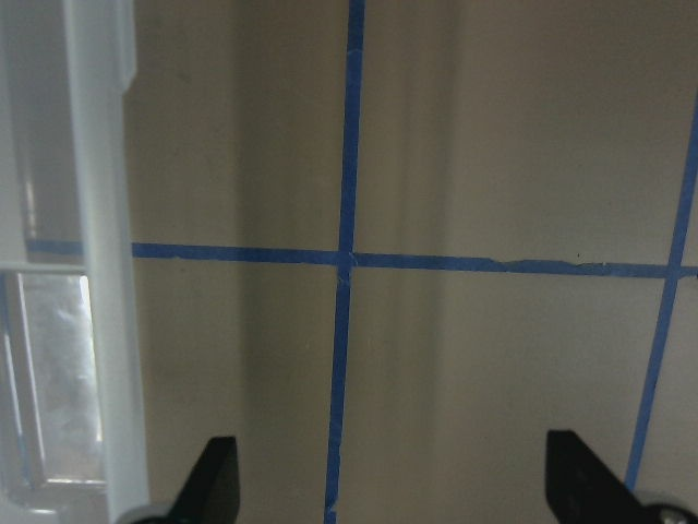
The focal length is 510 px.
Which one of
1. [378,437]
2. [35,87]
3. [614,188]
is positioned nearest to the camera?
[35,87]

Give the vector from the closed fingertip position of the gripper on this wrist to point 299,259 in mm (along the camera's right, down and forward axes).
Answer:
(-48, -60, 195)

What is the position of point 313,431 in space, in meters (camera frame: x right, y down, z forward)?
(-0.029, 0.129, 0.387)

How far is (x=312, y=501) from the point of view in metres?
0.402

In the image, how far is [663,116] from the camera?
342mm

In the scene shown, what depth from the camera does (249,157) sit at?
33.8cm

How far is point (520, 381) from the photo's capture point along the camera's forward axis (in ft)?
1.262

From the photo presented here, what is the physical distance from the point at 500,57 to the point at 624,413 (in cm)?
28.4

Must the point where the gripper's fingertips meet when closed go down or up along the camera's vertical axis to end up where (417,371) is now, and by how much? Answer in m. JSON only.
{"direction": "down", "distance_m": 0.024}

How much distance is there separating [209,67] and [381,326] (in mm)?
210

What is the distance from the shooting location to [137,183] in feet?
1.111

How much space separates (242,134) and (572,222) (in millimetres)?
235

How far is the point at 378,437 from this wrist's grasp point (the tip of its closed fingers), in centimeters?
24.4

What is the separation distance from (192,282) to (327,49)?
0.181 m

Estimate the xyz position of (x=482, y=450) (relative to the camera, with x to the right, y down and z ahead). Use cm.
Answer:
(10.3, 14.7, 39.7)

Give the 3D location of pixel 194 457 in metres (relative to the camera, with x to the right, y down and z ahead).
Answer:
(-0.120, 0.150, 0.388)

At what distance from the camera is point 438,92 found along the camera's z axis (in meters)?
0.333

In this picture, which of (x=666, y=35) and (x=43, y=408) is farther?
(x=43, y=408)

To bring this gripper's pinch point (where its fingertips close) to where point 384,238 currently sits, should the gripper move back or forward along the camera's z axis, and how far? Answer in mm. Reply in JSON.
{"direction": "forward", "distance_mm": 194}

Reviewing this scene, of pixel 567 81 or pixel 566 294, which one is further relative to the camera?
pixel 566 294

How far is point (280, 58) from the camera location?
32.4cm

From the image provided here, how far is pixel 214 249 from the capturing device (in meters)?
0.351

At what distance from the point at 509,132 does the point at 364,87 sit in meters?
0.102

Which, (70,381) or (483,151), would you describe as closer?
(483,151)

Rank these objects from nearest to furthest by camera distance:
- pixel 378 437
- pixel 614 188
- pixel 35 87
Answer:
pixel 35 87 < pixel 614 188 < pixel 378 437

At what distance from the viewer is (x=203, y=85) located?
1.069 ft

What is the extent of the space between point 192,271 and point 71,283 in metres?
0.084
